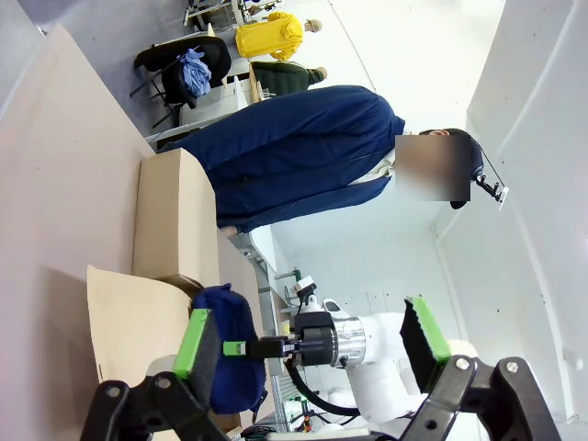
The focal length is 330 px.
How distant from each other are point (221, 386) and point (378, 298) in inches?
136.62

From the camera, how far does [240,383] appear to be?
0.487 metres

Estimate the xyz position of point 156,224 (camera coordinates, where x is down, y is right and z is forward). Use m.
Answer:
(-0.001, -0.222, 0.510)

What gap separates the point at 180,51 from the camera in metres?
2.130

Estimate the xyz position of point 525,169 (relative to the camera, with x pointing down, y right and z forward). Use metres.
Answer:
(-0.473, 1.965, 2.315)

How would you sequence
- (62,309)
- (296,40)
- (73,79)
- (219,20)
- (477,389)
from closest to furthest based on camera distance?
(477,389) → (62,309) → (73,79) → (296,40) → (219,20)

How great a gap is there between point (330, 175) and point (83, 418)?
0.809 m

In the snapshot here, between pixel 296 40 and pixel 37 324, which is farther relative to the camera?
pixel 296 40

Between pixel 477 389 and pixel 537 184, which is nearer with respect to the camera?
pixel 477 389

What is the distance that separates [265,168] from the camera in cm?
89.1

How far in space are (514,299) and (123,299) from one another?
3241 mm

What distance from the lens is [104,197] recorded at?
17.33 inches

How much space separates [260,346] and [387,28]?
3374 mm

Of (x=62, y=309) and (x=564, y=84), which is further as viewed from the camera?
(x=564, y=84)

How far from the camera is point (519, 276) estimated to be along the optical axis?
2.503m

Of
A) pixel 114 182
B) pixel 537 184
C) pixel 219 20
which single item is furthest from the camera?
pixel 219 20

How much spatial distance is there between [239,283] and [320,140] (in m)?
0.528

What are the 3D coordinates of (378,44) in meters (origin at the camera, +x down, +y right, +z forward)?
(-1.855, 0.864, 3.001)

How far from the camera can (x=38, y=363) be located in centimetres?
24.5

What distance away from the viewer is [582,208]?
1.680 meters

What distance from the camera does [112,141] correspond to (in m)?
0.483

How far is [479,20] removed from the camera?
8.424 feet

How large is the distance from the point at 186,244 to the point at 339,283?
3.564 meters
